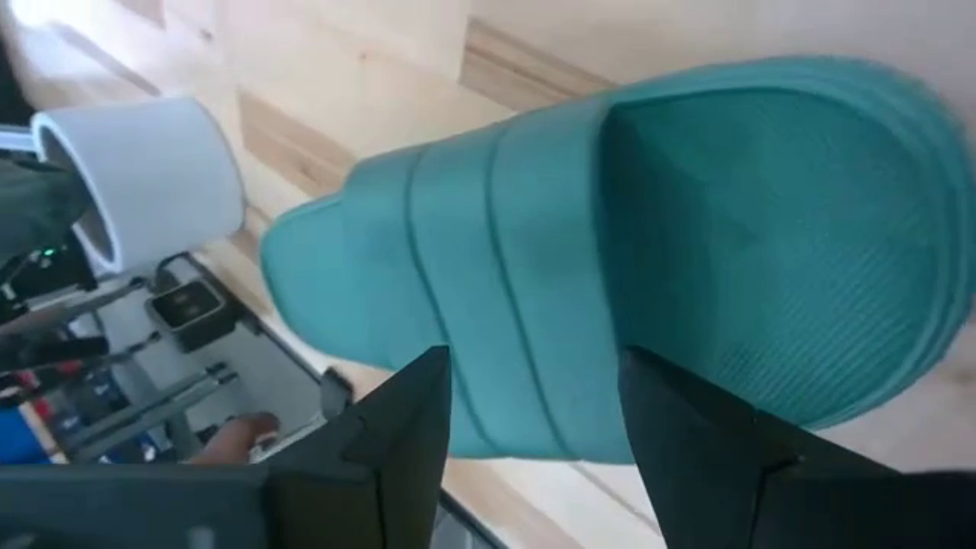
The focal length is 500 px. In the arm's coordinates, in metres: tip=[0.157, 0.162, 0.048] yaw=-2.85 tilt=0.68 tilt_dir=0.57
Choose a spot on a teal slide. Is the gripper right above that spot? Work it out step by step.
Teal slide: pixel (712, 215)
Going straight down, the gripper lands at: (580, 321)
Offset right in the image ≈ 0.017 m
Offset up in the image ≈ 0.022 m
Image right, in the arm's axes = (cos(yaw), sin(yaw)) = (cos(-2.85), sin(-2.85)) = (-0.958, -0.287)
Image up, in the arm's axes = (-sin(yaw), cos(yaw)) = (0.287, -0.958)
Move = offset right × image right + offset up × image up = 0.017 × (-0.958, -0.287) + 0.022 × (0.287, -0.958) = (-0.010, -0.026) m
Goal = tip + move = (0.157, 0.162) + (-0.010, -0.026) = (0.147, 0.136) m
Length of the move = √((-0.010)² + (-0.026)²) = 0.028 m
Lined up (within 0.02 m)? 0.028 ≥ 0.02, so no
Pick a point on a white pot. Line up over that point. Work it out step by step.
White pot: pixel (147, 151)
Going straight down, the gripper lands at: (580, 321)
Offset right in the image ≈ -0.270 m
Offset up in the image ≈ -0.007 m, after correcting for the viewing angle (in raw pixels, the point is above the landing spot)
Image right, in the arm's axes = (cos(yaw), sin(yaw)) = (cos(-2.85), sin(-2.85)) = (-0.958, -0.287)
Image up, in the arm's axes = (-sin(yaw), cos(yaw)) = (0.287, -0.958)
Move = offset right × image right + offset up × image up = -0.270 × (-0.958, -0.287) + (-0.007) × (0.287, -0.958) = (0.257, 0.084) m
Goal = tip + move = (0.157, 0.162) + (0.257, 0.084) = (0.414, 0.246) m
Length of the move = √(0.257² + 0.084²) = 0.270 m
Already lined up (within 0.02 m)? 0.270 ≥ 0.02, so no
